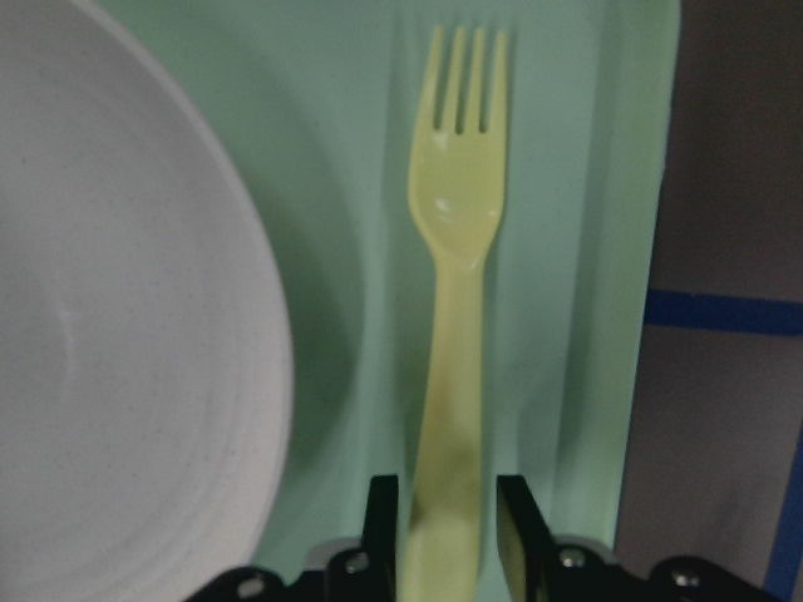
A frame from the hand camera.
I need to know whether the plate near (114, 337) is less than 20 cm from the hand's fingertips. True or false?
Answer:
true
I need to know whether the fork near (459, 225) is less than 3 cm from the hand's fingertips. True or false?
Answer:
false
